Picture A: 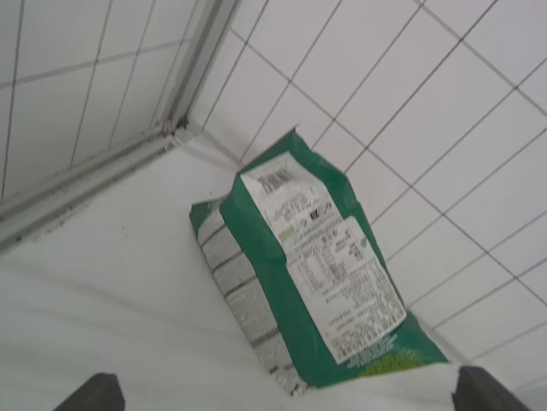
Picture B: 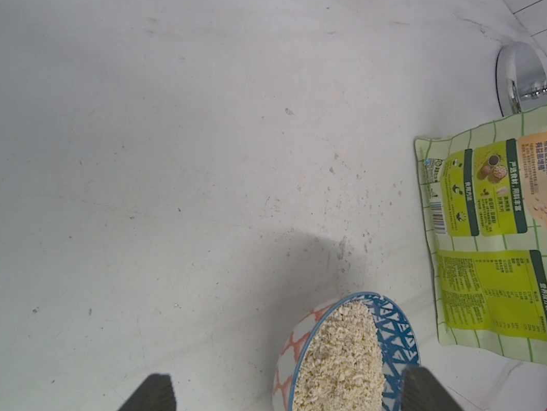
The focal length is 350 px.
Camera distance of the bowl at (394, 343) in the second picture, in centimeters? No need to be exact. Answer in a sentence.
The bowl at (394, 343) in the second picture is at a depth of 26 cm.
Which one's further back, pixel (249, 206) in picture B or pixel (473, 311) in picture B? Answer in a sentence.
Between pixel (249, 206) in picture B and pixel (473, 311) in picture B, the one lying at greater depth is pixel (473, 311) in picture B.
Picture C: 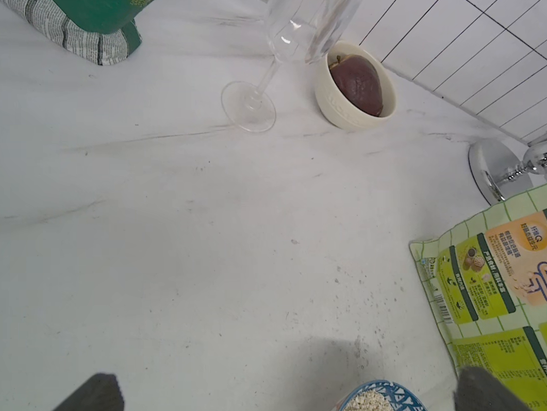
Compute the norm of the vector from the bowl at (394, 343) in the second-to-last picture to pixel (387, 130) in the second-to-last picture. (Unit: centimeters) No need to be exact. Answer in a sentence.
The distance from the bowl at (394, 343) in the second-to-last picture to pixel (387, 130) in the second-to-last picture is 19 cm.
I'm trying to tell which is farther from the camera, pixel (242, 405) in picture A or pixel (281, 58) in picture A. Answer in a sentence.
Between pixel (242, 405) in picture A and pixel (281, 58) in picture A, the object deeper in the scene is pixel (281, 58) in picture A.
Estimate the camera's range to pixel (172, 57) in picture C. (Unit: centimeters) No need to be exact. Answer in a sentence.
Along the camera's viewing axis, pixel (172, 57) in picture C is 37 cm out.
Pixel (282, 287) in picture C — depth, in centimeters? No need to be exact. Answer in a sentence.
Pixel (282, 287) in picture C is at a depth of 33 cm.
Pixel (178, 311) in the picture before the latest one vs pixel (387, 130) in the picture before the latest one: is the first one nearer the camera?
Yes.
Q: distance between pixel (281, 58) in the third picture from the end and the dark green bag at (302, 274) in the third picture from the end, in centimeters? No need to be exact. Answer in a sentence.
Measured in 3D, the distance from pixel (281, 58) in the third picture from the end to the dark green bag at (302, 274) in the third picture from the end is 28 cm.
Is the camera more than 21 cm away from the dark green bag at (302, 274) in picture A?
Yes.
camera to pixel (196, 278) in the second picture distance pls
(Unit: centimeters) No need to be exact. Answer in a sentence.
In camera coordinates, pixel (196, 278) in the second picture has a depth of 22 cm.
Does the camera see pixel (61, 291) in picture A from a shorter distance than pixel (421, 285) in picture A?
Yes.
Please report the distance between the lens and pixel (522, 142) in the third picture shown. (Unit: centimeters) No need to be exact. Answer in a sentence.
Pixel (522, 142) in the third picture shown has a depth from the camera of 78 cm.
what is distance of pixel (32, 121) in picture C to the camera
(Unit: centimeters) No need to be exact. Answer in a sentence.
The depth of pixel (32, 121) in picture C is 27 cm.
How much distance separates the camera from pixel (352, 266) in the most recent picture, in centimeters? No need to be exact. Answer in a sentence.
Pixel (352, 266) in the most recent picture appears at a camera distance of 39 cm.
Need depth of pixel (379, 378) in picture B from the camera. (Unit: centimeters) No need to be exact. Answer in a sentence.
The camera depth at pixel (379, 378) in picture B is 25 cm.
